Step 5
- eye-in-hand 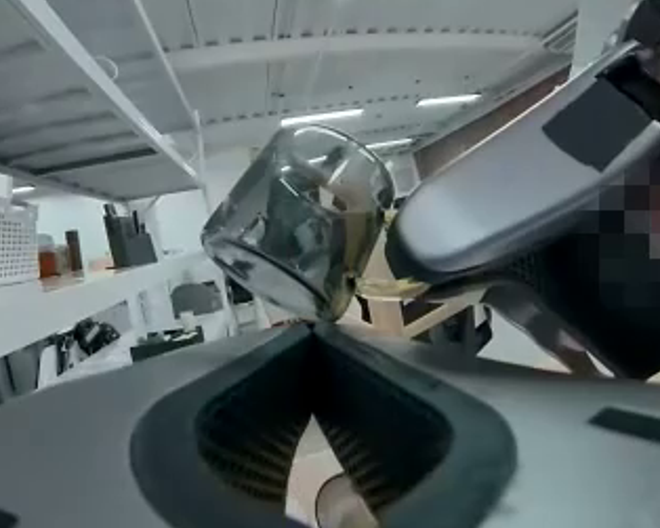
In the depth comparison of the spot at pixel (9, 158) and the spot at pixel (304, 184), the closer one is the spot at pixel (304, 184).
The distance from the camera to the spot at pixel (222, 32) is 2.2m.
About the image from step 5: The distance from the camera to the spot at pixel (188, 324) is 1.3m.
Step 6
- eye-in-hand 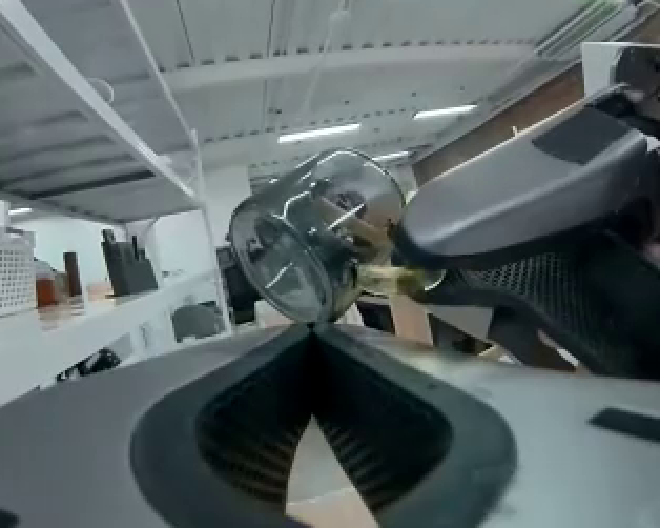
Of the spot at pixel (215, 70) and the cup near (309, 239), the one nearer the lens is the cup near (309, 239).
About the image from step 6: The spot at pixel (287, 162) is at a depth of 4.7m.
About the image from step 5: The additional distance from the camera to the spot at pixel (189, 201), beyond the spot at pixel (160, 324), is 2.7m.
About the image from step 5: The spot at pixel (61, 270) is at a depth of 0.8m.
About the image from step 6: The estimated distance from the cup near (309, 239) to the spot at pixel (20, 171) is 1.1m.
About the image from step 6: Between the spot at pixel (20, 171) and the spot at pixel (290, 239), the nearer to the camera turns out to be the spot at pixel (290, 239).
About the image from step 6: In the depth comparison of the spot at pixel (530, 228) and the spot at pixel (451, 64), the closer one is the spot at pixel (530, 228).
